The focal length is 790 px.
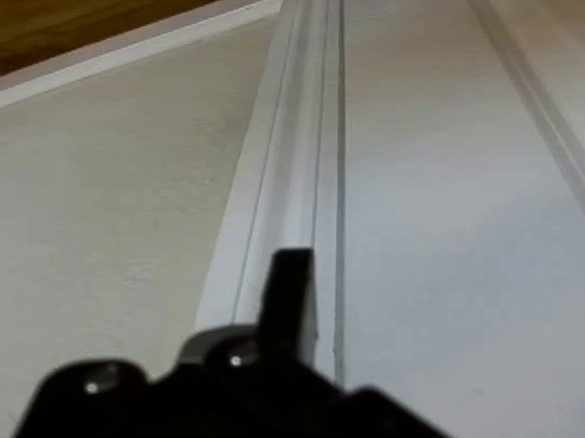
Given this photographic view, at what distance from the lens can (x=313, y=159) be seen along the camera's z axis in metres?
0.49

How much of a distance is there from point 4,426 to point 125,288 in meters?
0.10

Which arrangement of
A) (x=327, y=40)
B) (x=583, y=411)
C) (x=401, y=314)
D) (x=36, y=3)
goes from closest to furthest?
(x=583, y=411)
(x=401, y=314)
(x=327, y=40)
(x=36, y=3)

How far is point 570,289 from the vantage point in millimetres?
298

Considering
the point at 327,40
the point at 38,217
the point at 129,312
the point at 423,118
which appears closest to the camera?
the point at 129,312

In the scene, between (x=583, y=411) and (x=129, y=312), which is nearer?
(x=583, y=411)

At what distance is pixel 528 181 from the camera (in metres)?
0.38

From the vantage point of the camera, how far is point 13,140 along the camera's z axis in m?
0.82

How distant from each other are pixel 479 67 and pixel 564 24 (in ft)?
0.24

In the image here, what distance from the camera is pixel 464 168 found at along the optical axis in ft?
1.36

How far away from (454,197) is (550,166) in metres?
0.05

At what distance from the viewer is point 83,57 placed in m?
0.98

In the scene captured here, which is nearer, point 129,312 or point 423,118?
point 129,312

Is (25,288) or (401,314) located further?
(25,288)

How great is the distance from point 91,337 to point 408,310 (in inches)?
7.02

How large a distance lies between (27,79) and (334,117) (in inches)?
23.03

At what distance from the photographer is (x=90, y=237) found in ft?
1.76

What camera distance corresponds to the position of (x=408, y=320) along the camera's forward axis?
321mm

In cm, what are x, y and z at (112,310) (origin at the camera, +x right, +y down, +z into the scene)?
(-9.5, 4.9, 43.9)

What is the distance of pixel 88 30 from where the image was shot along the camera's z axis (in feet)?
3.45

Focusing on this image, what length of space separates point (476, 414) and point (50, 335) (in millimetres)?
259

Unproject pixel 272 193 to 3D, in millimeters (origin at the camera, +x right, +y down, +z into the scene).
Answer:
(-11, -15, 471)

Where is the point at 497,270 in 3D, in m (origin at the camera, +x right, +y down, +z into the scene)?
(0.086, 0.022, 0.326)
